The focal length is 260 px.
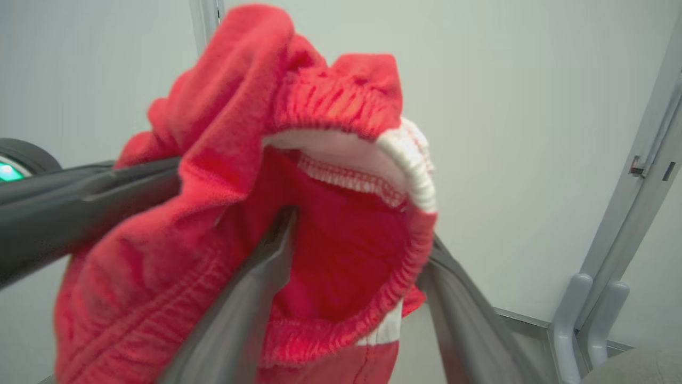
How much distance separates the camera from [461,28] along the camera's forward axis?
493 mm

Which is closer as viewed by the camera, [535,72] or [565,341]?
[535,72]

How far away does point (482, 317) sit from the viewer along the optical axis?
0.064 metres

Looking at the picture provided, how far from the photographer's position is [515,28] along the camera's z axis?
1.502 ft

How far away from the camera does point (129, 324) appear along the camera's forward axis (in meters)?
0.065

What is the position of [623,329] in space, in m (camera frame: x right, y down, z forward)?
(0.627, 0.303, 0.539)

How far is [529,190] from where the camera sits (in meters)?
0.539

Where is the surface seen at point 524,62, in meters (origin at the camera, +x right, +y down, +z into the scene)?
(0.342, -0.241, 0.470)

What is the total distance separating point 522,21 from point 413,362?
740 millimetres

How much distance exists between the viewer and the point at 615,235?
49.9 cm

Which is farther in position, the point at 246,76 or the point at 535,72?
the point at 535,72

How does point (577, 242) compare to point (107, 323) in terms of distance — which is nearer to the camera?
point (107, 323)

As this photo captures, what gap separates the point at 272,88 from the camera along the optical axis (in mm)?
69

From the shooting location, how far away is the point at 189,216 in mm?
68

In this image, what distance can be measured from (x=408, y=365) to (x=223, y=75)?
71.2 cm

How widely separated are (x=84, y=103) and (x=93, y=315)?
730 mm

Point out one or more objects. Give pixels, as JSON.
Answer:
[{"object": "elastic waistband", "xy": [373, 133]}]

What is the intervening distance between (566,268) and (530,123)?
331mm
